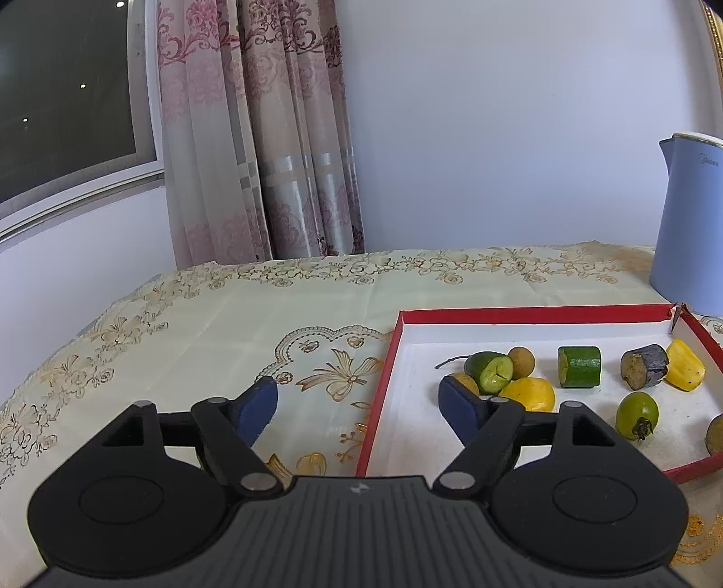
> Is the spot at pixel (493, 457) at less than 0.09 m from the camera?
Yep
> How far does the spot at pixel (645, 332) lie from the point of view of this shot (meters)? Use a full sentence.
The spot at pixel (645, 332) lies at roughly 0.259 m from the camera.
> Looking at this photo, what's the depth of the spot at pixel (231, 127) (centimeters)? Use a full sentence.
In camera coordinates, the spot at pixel (231, 127) has a depth of 72.5 cm.
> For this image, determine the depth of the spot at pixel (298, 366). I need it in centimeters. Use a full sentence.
The estimated depth of the spot at pixel (298, 366) from the camera is 31.8 cm.
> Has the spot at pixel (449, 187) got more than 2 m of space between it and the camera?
Nope
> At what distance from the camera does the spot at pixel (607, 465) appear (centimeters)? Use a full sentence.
In camera coordinates, the spot at pixel (607, 465) has a depth of 5.4 cm.
